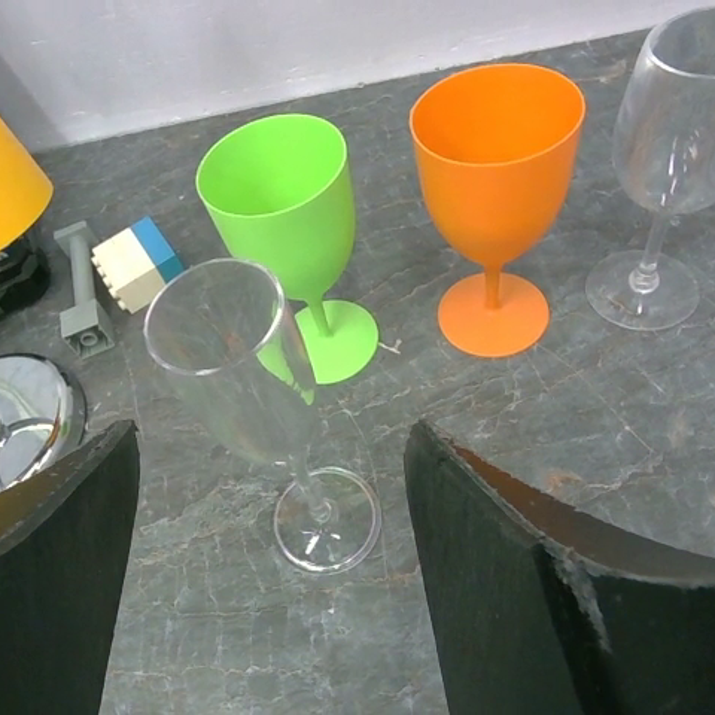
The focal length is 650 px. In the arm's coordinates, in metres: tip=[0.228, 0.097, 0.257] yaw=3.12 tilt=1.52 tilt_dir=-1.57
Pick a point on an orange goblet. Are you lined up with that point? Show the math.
Orange goblet: pixel (498, 115)
Spot straight below the gripper: (399, 654)
Error right in the picture ≈ 0.097 m
Error up in the picture ≈ 0.245 m
Picture right, in the arm's axes = (cos(yaw), sin(yaw)) = (cos(3.12), sin(3.12)) = (-1.000, 0.022)
Picture up, in the arm's axes = (-sin(yaw), cos(yaw)) = (-0.022, -1.000)
Move = error right × picture right + error up × picture up = 0.097 × (-1.000, 0.022) + 0.245 × (-0.022, -1.000) = (-0.102, -0.243) m
Goal = tip + move = (0.228, 0.097) + (-0.102, -0.243) = (0.126, -0.146) m
Length of the move = √((-0.102)² + (-0.243)²) = 0.264 m
Lined up (within 0.02 m)? 0.264 ≥ 0.02, so no
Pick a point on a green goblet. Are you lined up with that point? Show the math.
Green goblet: pixel (274, 175)
Spot straight below the gripper: (399, 654)
Error right in the picture ≈ -0.033 m
Error up in the picture ≈ 0.240 m
Picture right, in the arm's axes = (cos(yaw), sin(yaw)) = (cos(3.12), sin(3.12)) = (-1.000, 0.022)
Picture up, in the arm's axes = (-sin(yaw), cos(yaw)) = (-0.022, -1.000)
Move = error right × picture right + error up × picture up = -0.033 × (-1.000, 0.022) + 0.240 × (-0.022, -1.000) = (0.028, -0.241) m
Goal = tip + move = (0.228, 0.097) + (0.028, -0.241) = (0.256, -0.144) m
Length of the move = √(0.028² + (-0.241)²) = 0.243 m
Lined up (within 0.02 m)? 0.243 ≥ 0.02, so no
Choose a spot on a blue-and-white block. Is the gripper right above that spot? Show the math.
Blue-and-white block: pixel (134, 256)
Spot straight below the gripper: (399, 654)
Error right in the picture ≈ -0.184 m
Error up in the picture ≈ 0.310 m
Picture right, in the arm's axes = (cos(yaw), sin(yaw)) = (cos(3.12), sin(3.12)) = (-1.000, 0.022)
Picture up, in the arm's axes = (-sin(yaw), cos(yaw)) = (-0.022, -1.000)
Move = error right × picture right + error up × picture up = -0.184 × (-1.000, 0.022) + 0.310 × (-0.022, -1.000) = (0.177, -0.314) m
Goal = tip + move = (0.228, 0.097) + (0.177, -0.314) = (0.405, -0.217) m
Length of the move = √(0.177² + (-0.314)²) = 0.360 m
Lined up (within 0.02 m)? 0.360 ≥ 0.02, so no
